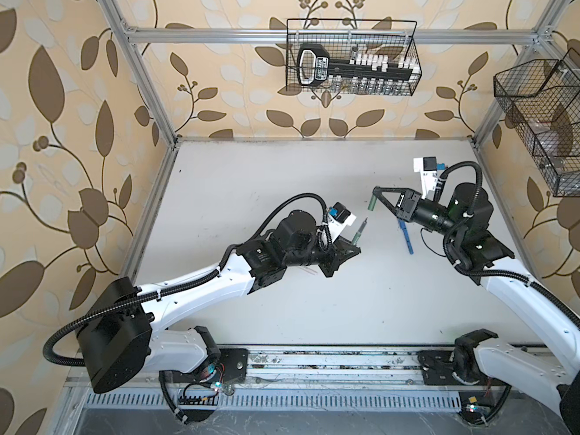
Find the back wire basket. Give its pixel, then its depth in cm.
(353, 66), 84.0 cm
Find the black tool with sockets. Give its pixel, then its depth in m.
(365, 72), 0.843 m
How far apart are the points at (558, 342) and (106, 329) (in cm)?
62.7
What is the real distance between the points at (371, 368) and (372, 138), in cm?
76.9
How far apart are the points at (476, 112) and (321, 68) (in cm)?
65.6
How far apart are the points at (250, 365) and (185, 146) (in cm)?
79.3
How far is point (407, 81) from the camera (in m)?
0.866
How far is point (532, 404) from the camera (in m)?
0.707
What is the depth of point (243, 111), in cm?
116.3
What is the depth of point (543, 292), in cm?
48.6
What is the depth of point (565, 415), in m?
0.442
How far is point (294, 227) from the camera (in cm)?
57.8
